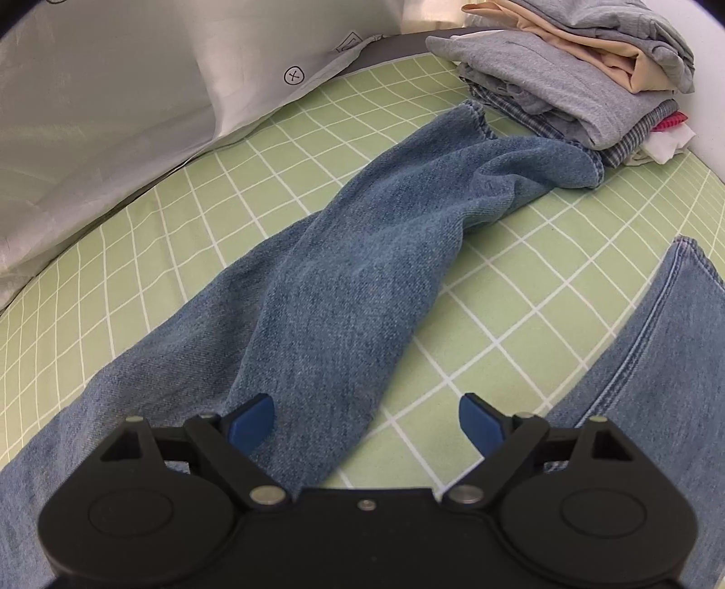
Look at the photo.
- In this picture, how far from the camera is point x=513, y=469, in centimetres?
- 6.2 centimetres
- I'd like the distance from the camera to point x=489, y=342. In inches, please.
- 7.5 inches
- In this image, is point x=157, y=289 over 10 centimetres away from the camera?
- yes
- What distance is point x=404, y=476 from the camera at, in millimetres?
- 157 millimetres
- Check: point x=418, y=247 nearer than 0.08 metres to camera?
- no
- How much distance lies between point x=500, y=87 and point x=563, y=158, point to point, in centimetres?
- 12.4 centimetres
